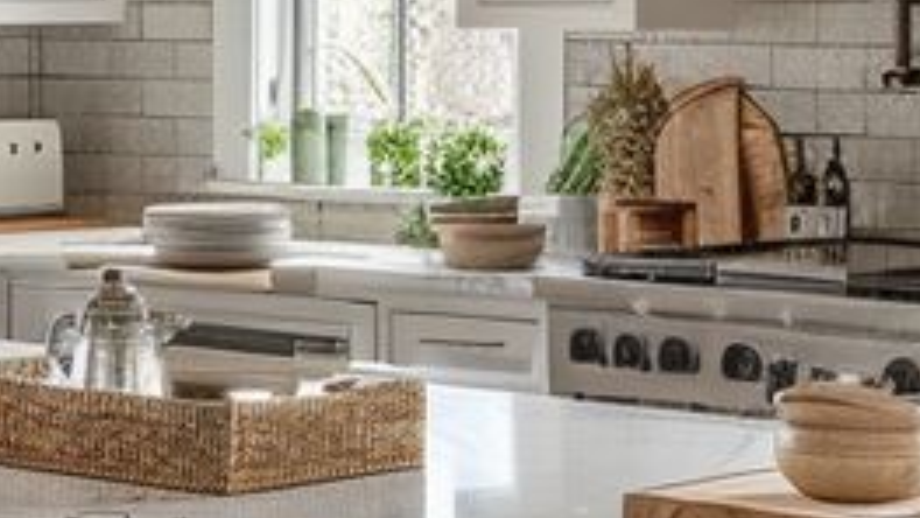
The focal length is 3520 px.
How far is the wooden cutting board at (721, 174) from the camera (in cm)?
619.1
